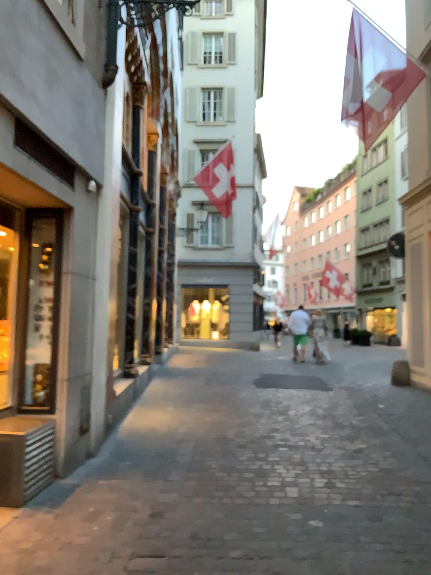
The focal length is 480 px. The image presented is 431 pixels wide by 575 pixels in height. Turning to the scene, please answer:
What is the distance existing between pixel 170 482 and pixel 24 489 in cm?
106

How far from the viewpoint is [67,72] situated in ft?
12.4

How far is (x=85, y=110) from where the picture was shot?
427 cm

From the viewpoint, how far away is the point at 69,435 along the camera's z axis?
4.06 m

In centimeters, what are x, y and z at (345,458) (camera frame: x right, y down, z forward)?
(119, 160, 438)

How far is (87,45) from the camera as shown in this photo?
4.19 meters

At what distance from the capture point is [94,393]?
4.50 metres

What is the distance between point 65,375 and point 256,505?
186 centimetres

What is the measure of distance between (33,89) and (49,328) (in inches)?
74.7

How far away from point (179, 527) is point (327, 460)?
1806mm

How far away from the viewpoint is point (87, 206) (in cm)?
432

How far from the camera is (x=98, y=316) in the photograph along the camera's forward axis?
4.48 meters

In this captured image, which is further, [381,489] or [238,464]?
[238,464]

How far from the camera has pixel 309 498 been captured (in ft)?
11.3

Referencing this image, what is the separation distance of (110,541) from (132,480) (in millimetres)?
991

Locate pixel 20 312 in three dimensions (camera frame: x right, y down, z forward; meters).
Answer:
(-1.60, 0.25, 3.99)

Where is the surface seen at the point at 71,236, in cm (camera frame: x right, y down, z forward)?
(-124, -40, 422)

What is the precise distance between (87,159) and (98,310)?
136 centimetres

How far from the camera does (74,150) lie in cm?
397
